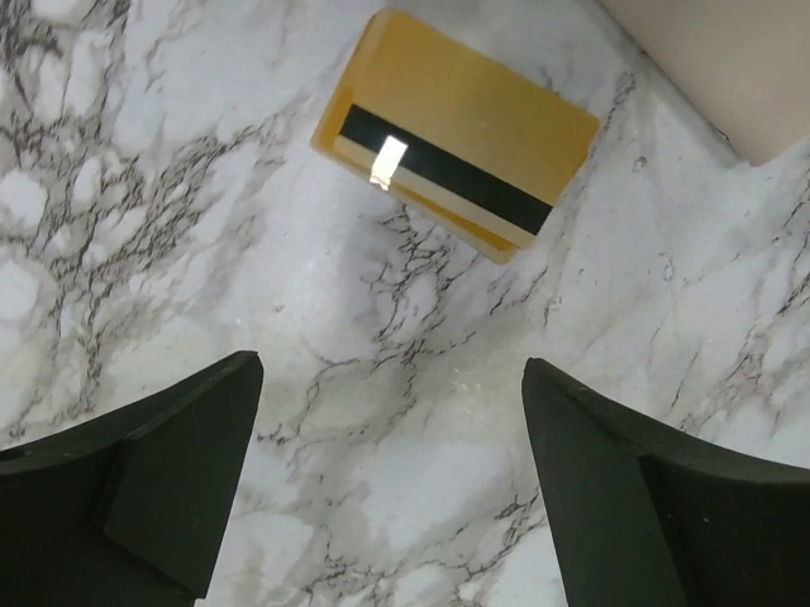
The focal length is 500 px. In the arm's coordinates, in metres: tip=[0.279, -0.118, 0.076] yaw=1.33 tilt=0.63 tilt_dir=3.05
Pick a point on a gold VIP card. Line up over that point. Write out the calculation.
Gold VIP card: at (437, 123)
Where the gripper would land: (409, 317)
Error right in the image ≈ 0.011 m
Error up in the image ≈ 0.077 m
Image right, in the arm's axes = (cos(yaw), sin(yaw)) = (cos(1.33), sin(1.33)) = (0.238, 0.971)
Image up, in the arm's axes = (-sin(yaw), cos(yaw)) = (-0.971, 0.238)
Move = error right * image right + error up * image up = 0.011 * (0.238, 0.971) + 0.077 * (-0.971, 0.238) = (-0.072, 0.029) m
Goal = tip + move = (0.279, -0.118) + (-0.072, 0.029) = (0.207, -0.089) m
Length of the move = sqrt((-0.072)^2 + 0.029^2) = 0.078 m
Lined up already (within 0.02 m)? 0.078 >= 0.02, so no
